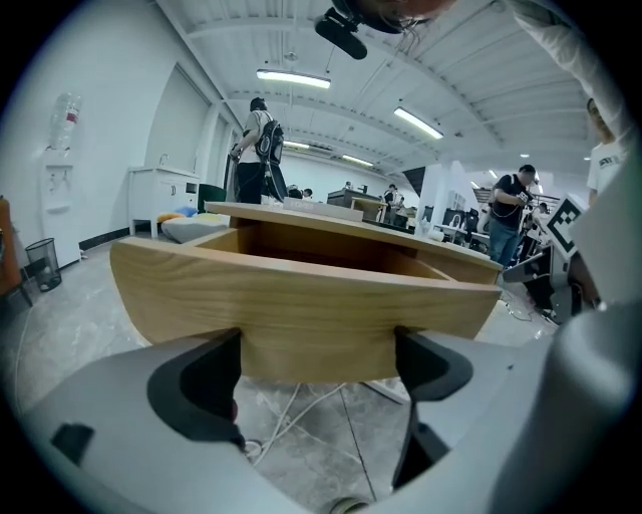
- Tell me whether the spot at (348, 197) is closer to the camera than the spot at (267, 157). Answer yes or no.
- No
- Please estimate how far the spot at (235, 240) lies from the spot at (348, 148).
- 559.1 centimetres
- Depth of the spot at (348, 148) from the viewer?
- About 437.5 centimetres.
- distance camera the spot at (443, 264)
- It's about 29.2 centimetres away.
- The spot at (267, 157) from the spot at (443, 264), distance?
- ~163.6 centimetres
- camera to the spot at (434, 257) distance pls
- Maybe 28.4 centimetres.
